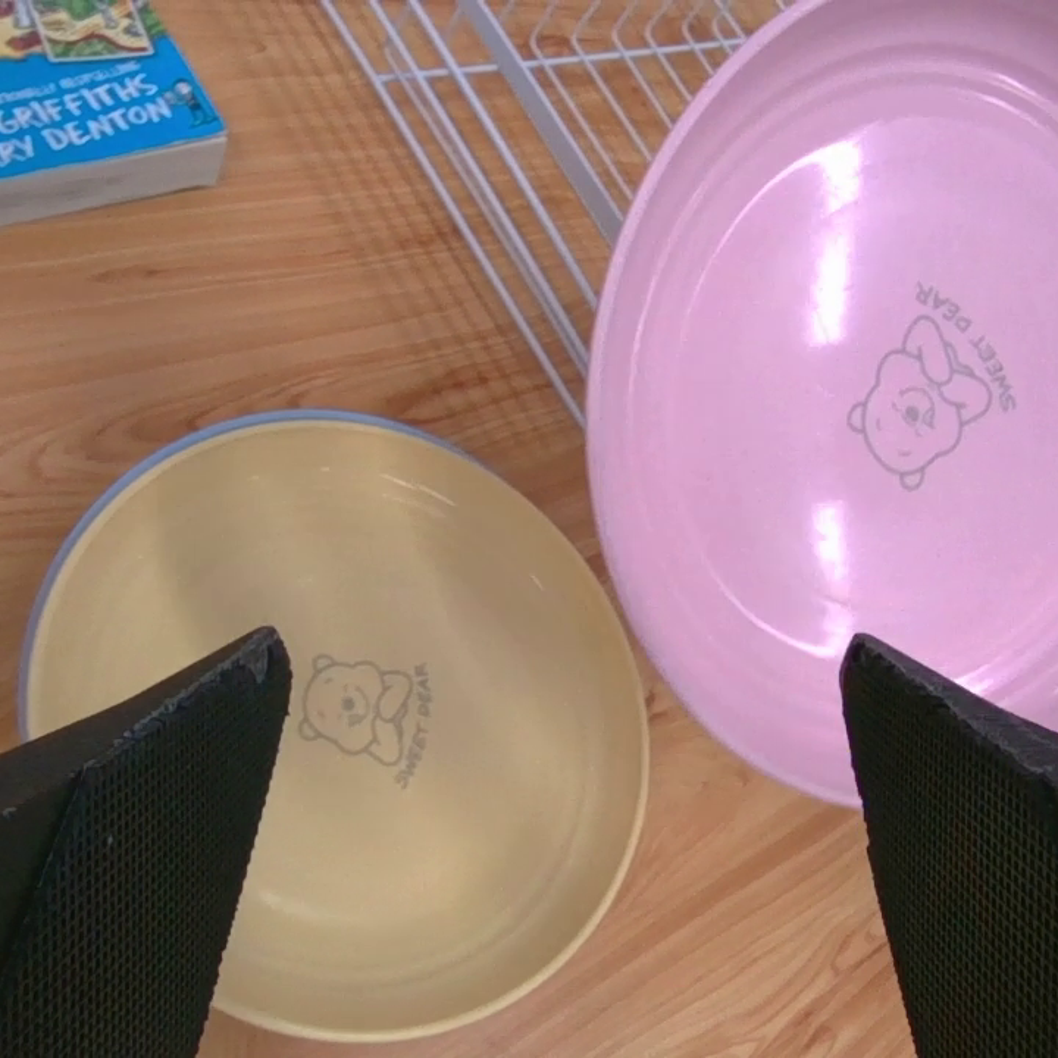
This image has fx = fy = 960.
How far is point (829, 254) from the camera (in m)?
0.227
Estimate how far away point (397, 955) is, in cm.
31.1
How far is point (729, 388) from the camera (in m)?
0.223
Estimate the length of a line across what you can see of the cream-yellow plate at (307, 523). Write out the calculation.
True span ≈ 20.4 cm
Edge pixels: (165, 450), (539, 981)
Span in pixels = √((539 − 165)² + (981 − 450)²) = 649 px
